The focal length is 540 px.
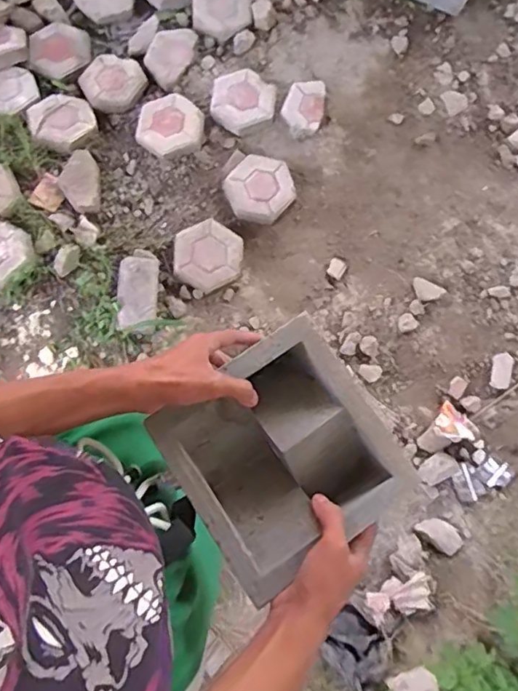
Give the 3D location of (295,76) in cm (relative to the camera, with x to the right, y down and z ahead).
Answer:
(12.0, -88.0, 168.5)

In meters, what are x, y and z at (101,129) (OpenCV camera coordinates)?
(-0.488, -0.668, 1.579)

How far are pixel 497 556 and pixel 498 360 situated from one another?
0.508 m

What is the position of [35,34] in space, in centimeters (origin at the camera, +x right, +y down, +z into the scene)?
(-71.1, -98.8, 156.8)

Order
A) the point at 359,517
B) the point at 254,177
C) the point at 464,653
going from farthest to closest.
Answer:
the point at 254,177
the point at 464,653
the point at 359,517

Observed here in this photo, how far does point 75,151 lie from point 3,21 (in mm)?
520

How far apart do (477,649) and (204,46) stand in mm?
1778

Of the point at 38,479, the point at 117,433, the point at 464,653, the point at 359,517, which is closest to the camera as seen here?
the point at 38,479

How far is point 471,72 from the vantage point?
1.741 meters

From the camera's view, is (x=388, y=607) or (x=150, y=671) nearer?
(x=150, y=671)

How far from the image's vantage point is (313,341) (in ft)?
1.839

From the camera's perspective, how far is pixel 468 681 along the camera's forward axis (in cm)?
125.3

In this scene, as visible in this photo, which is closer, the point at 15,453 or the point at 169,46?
the point at 15,453

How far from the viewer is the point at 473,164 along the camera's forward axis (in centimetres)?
169.2

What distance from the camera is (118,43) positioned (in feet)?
5.375

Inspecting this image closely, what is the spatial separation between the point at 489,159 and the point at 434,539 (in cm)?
111.9

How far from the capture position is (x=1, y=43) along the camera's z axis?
1.532 m

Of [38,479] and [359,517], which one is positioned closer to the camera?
[38,479]

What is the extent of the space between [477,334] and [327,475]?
1.197m

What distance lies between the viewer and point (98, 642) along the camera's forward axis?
0.315 meters

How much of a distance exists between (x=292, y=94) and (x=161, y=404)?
4.571 feet

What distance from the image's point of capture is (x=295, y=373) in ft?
1.961

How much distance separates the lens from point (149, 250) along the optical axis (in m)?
1.526
